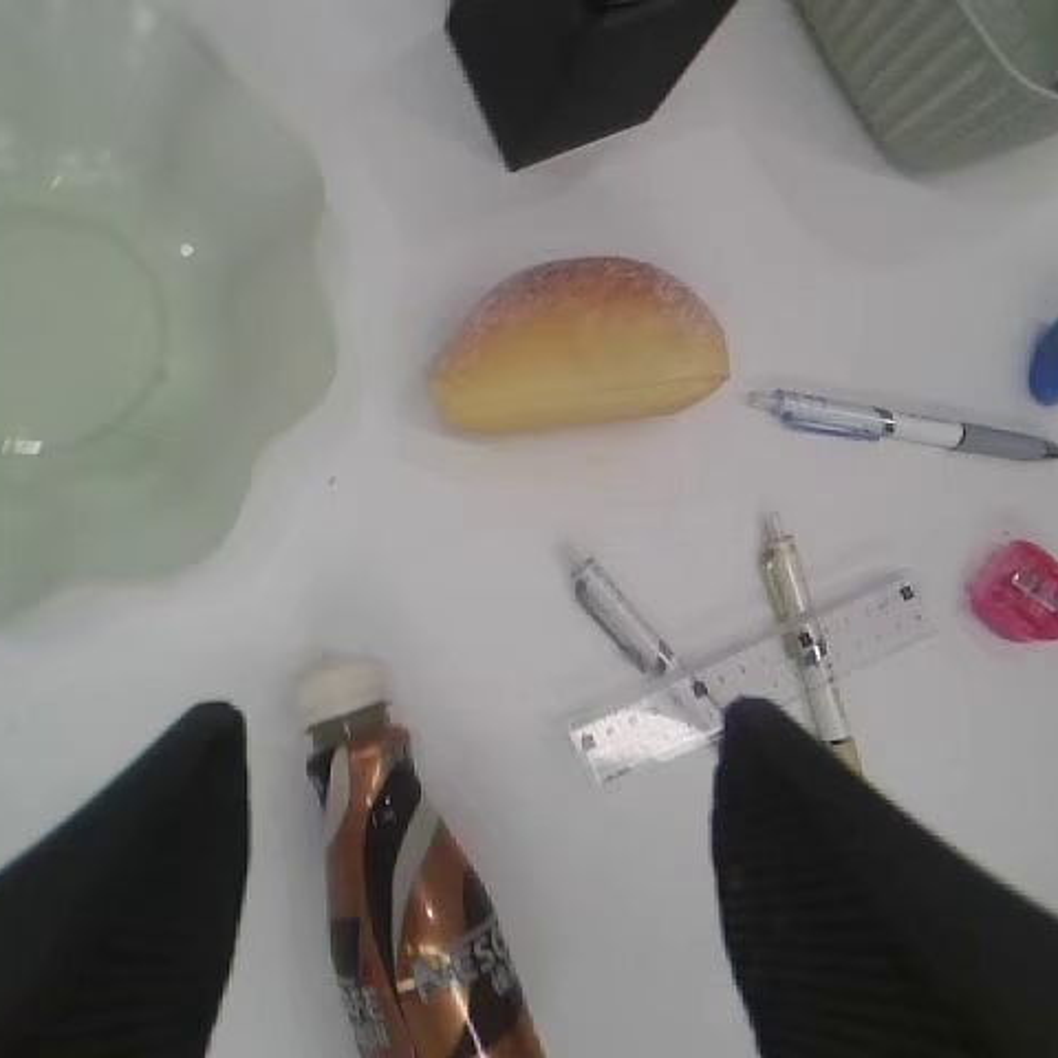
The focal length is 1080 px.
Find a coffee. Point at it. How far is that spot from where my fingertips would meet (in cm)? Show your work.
Where the fingertips would meet: at (484, 779), depth ≈ 12.0 cm
Coffee: at (422, 929), depth ≈ 34.7 cm
Forward = object depth - fingertip depth = 34.7 - 12.0 = 22.7 cm
Right of the fingertips ≈ -1.6 cm
Down from the fingertips ≈ 10.7 cm
Total distance = √(forward² + right² + down²) = √(22.7² + (-1.6)² + 10.7²) = 25.1 cm
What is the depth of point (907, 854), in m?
0.086
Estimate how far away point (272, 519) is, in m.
0.415
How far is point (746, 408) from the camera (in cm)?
46.2
